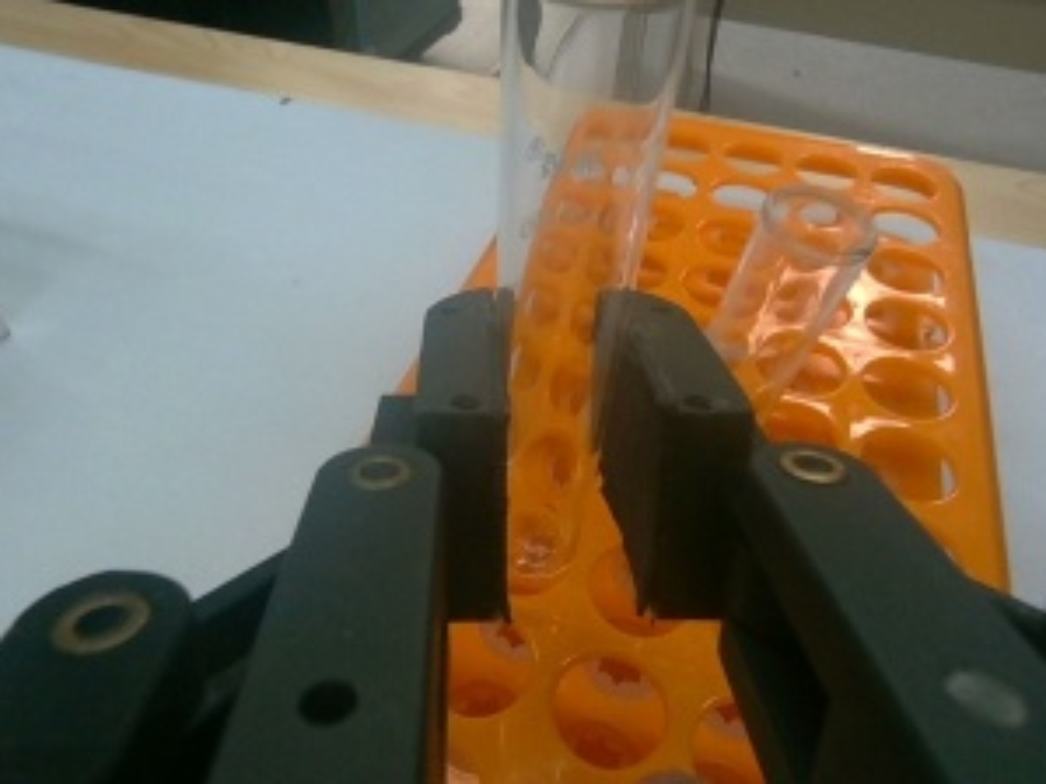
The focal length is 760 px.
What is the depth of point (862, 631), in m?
0.053
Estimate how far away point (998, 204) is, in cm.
34.5
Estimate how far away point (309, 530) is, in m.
0.064
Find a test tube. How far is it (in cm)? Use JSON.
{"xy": [813, 239], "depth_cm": 9.8}
